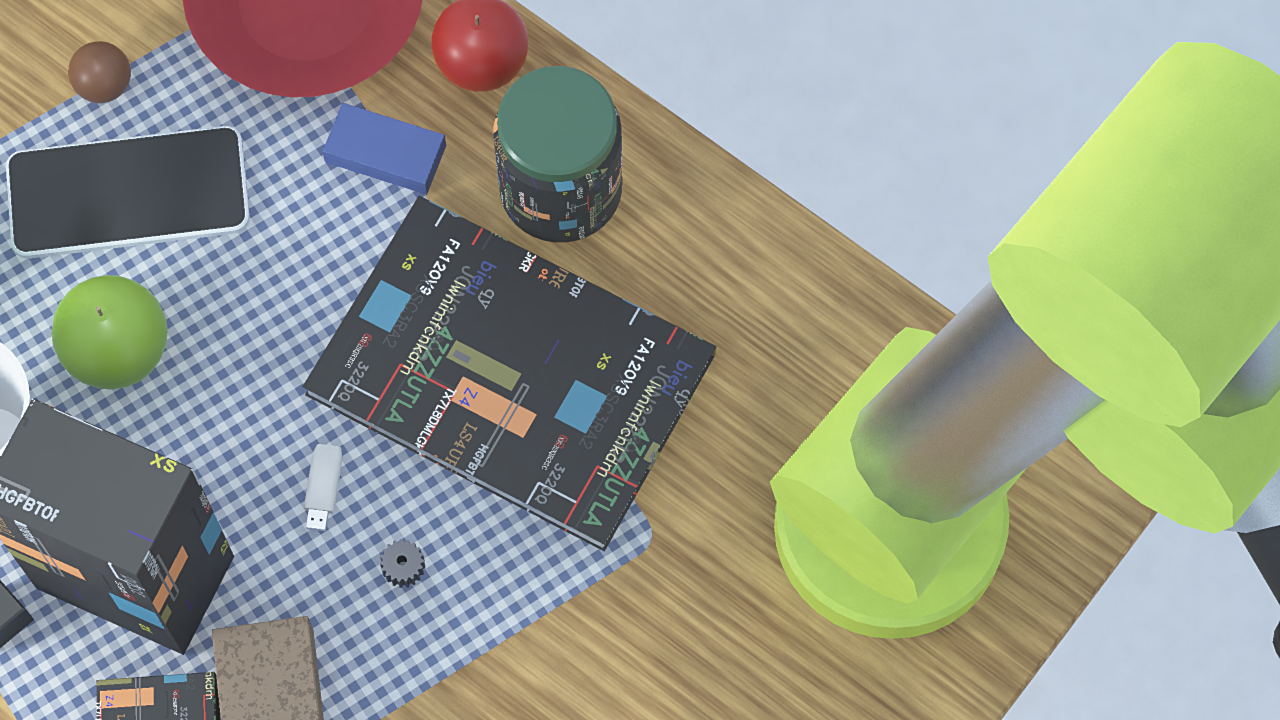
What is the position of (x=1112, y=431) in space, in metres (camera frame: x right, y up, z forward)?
(0.218, -0.033, 1.392)

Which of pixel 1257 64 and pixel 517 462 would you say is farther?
pixel 517 462

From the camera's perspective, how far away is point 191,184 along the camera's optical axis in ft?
6.307

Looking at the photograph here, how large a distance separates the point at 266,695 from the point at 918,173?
1090mm

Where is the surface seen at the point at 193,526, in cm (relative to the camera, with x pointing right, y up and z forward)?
(-25.6, -9.5, 172.8)

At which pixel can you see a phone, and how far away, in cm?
(127, 192), 192.1 cm

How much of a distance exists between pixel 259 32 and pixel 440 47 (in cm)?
13.1

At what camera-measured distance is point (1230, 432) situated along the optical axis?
134.9cm

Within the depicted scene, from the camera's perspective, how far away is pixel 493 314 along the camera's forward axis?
1884mm

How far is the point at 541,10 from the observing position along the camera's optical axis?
9.023ft

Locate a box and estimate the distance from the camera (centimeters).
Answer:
(110, 526), 166.5 centimeters

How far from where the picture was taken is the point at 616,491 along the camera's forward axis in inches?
72.69

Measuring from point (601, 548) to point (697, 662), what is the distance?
9.2cm

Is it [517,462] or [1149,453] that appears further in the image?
[517,462]

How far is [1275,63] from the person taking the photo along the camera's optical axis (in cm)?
273.3

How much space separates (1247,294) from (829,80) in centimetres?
155.2

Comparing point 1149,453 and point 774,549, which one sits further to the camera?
point 774,549

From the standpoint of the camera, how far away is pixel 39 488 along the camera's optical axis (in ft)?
5.488

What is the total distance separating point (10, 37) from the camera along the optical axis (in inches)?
77.41
